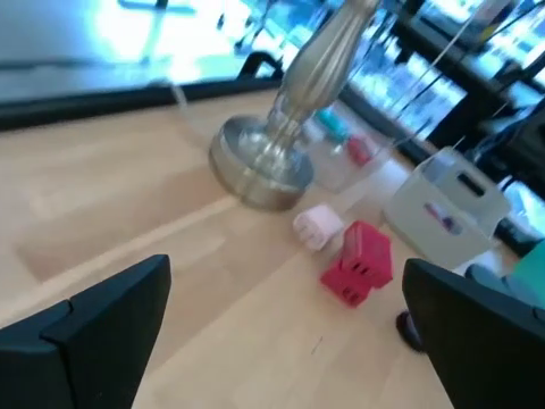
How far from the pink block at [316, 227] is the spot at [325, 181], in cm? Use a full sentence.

The distance of the spot at [325, 181] from the pink block at [316, 227] is about 13.4 cm.

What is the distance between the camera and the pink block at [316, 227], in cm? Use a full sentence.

The pink block at [316, 227] appears at a camera distance of 40.1 cm.

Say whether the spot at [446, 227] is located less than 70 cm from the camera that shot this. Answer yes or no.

Yes

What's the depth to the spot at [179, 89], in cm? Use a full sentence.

The camera depth at the spot at [179, 89] is 46.7 cm.

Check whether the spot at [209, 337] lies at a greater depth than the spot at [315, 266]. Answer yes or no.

No

